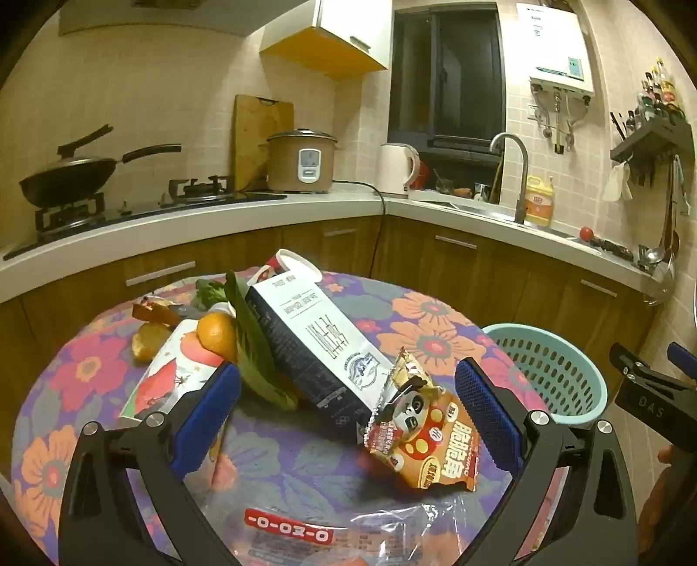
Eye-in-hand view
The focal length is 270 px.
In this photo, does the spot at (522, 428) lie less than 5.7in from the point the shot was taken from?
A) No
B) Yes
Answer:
B) Yes
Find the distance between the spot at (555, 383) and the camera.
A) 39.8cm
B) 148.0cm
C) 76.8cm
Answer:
A) 39.8cm
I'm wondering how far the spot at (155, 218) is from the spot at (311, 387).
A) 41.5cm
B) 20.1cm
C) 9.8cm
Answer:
A) 41.5cm
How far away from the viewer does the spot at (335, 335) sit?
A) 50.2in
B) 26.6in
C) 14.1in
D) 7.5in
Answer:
D) 7.5in
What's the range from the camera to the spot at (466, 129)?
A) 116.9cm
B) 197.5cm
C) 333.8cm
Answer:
A) 116.9cm
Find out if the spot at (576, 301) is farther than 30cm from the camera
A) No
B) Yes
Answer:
B) Yes
